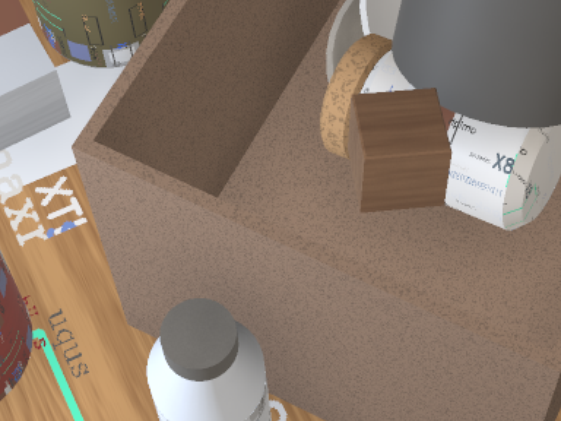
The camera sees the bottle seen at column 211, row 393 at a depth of 608 mm.
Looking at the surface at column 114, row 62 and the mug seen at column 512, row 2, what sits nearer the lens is the mug seen at column 512, row 2.
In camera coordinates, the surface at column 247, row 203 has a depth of 754 mm.
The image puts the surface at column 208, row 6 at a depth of 632 mm.
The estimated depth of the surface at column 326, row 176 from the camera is 760 mm.
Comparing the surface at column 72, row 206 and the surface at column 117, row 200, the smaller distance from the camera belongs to the surface at column 117, row 200.
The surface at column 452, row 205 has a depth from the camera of 652 mm.
